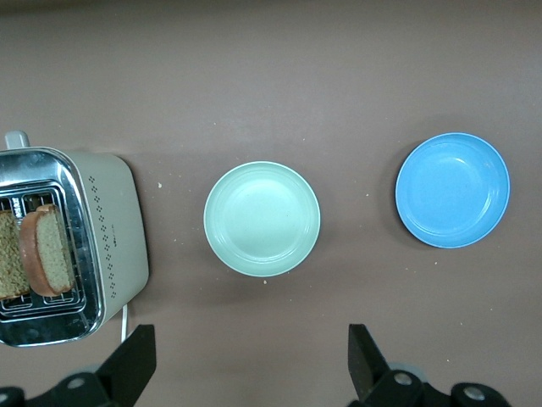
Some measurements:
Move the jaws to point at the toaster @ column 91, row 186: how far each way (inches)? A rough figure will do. Left 9 in and up 3 in
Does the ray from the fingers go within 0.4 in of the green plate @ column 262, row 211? No
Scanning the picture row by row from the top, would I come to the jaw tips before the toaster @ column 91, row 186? No
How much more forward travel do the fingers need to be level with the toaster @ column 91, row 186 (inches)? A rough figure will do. Roughly 11 in
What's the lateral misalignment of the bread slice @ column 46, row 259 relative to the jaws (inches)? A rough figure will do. Left 10 in
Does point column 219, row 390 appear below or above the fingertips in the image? Below
